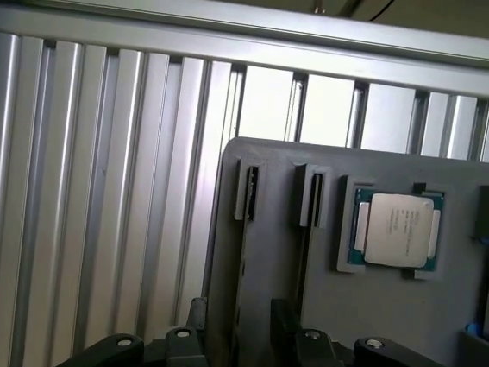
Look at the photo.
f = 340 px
Input: Give me the width of the square silver processor chip at [399, 219], please.
1. 1.9 cm
2. 3.7 cm
3. 2.6 cm
Output: 2
Input: From where this photo was taken, how far away is the square silver processor chip at [399, 219]?
1. 43.0 cm
2. 9.1 cm
3. 4.2 cm
4. 19.7 cm
Output: 4
